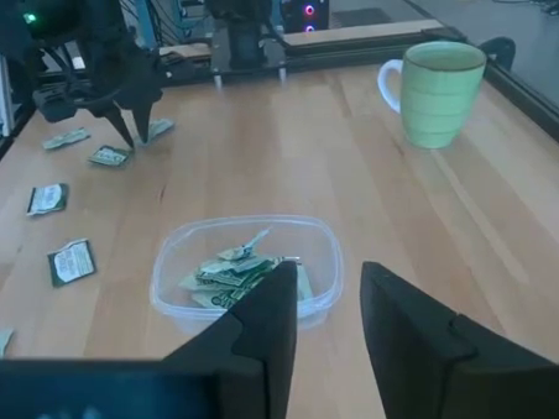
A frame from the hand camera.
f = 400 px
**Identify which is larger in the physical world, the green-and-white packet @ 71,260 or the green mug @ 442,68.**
green mug

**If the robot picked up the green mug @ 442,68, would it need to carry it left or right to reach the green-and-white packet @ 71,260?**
left

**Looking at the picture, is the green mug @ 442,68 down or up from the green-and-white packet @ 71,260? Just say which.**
up

